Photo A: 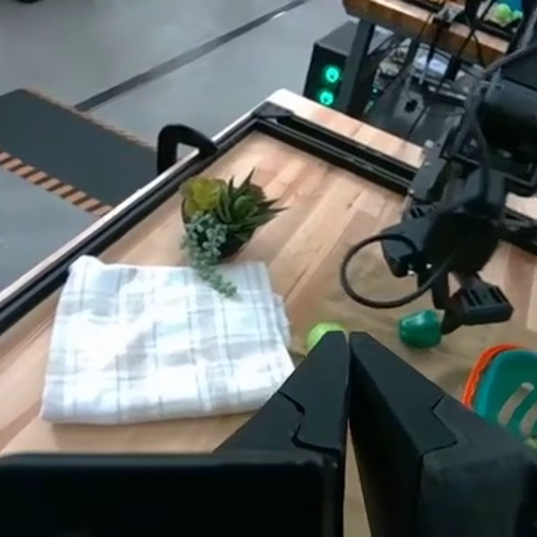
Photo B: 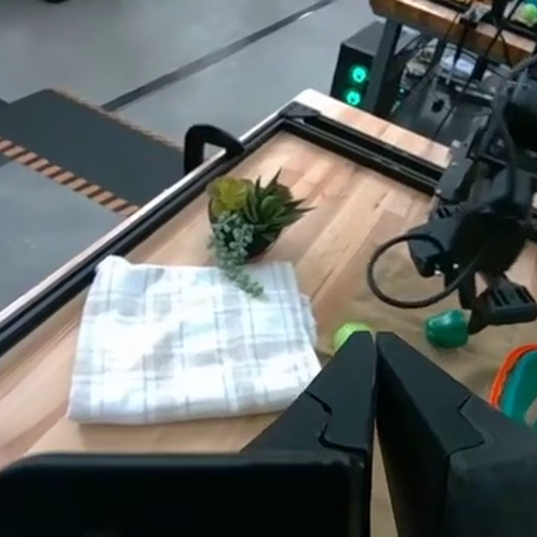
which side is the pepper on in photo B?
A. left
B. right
B.
